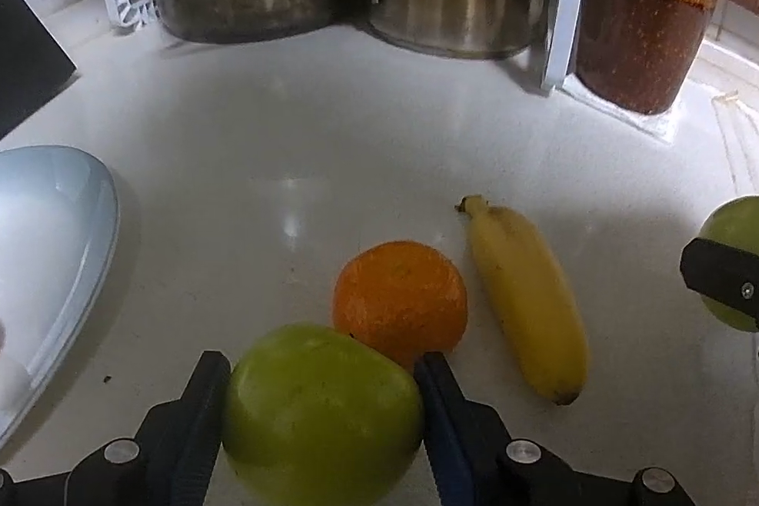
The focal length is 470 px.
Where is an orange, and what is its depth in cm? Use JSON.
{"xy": [401, 297], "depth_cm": 14.3}
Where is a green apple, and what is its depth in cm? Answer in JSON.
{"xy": [320, 416], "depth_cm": 8.8}
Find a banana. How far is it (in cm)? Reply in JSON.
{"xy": [529, 294], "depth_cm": 15.3}
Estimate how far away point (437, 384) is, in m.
0.098
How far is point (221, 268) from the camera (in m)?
0.197
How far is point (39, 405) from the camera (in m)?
0.152
